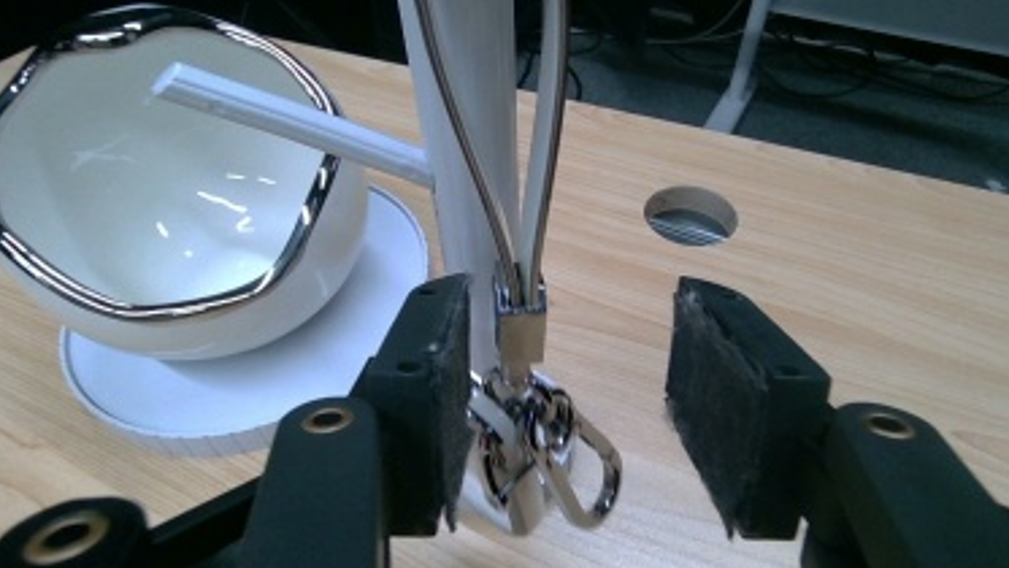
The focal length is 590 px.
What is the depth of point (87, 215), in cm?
23.9
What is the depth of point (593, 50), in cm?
180.9
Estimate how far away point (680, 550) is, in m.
0.206
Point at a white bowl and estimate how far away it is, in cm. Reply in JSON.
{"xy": [171, 223], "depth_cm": 26.3}
